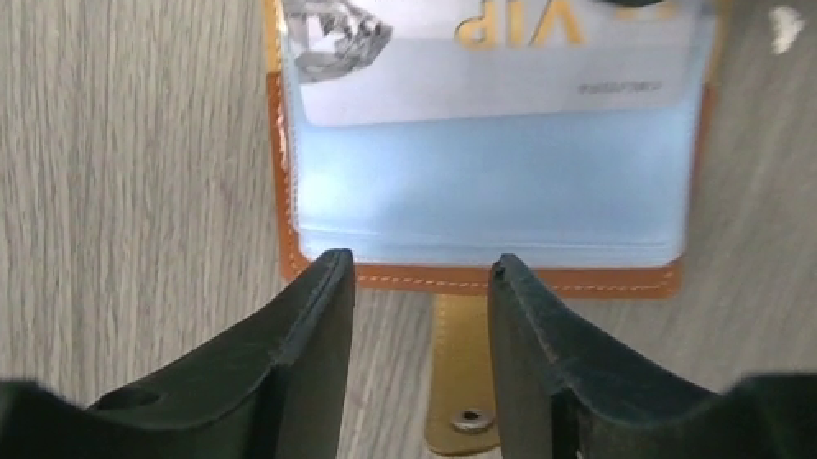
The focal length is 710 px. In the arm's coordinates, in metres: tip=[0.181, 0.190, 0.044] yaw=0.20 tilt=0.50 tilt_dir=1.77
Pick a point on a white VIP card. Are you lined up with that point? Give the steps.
White VIP card: pixel (441, 20)
Going straight down, the gripper lands at: (417, 220)
Gap right in the image ≈ 0.005 m
Gap up in the image ≈ 0.048 m
Image right, in the arm's axes = (cos(yaw), sin(yaw)) = (cos(0.20), sin(0.20)) = (0.980, 0.199)
Image up, in the arm's axes = (-sin(yaw), cos(yaw)) = (-0.199, 0.980)
Move = gap right · image right + gap up · image up = 0.005 · (0.980, 0.199) + 0.048 · (-0.199, 0.980) = (-0.005, 0.048) m
New position = tip + move = (0.181, 0.190) + (-0.005, 0.048) = (0.176, 0.238) m
Distance to move = √((-0.005)² + 0.048²) = 0.048 m
Lined up (within 0.02 m)? 0.048 ≥ 0.02, so no
